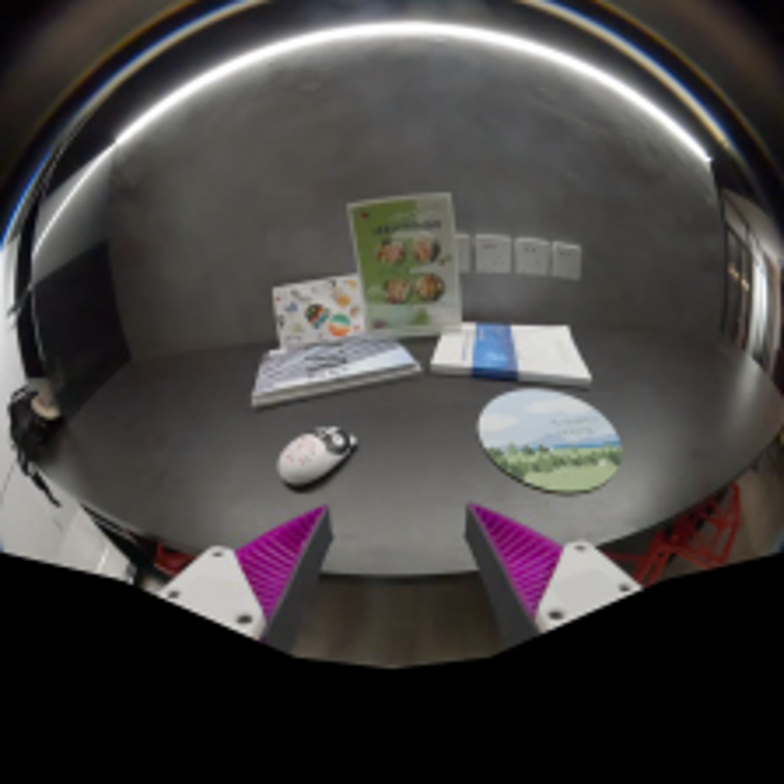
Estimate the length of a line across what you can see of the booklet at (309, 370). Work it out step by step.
Actual span ~ 30.2 cm
Opposite edges: (256, 381), (407, 351)
Span in the image = sqrt((407 - 256)**2 + (381 - 351)**2) = 154 px
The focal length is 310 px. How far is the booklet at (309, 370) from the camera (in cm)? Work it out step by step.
Depth = focal length * actual span / span in the image = 310 * 30.2 / 154 = 60.8 cm
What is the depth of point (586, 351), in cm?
60.3
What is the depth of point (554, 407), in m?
0.425
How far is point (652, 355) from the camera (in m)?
0.576
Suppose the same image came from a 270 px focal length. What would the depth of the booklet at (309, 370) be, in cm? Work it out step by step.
Depth = focal length * actual span / span in the image = 270 * 30.2 / 154 = 52.9 cm
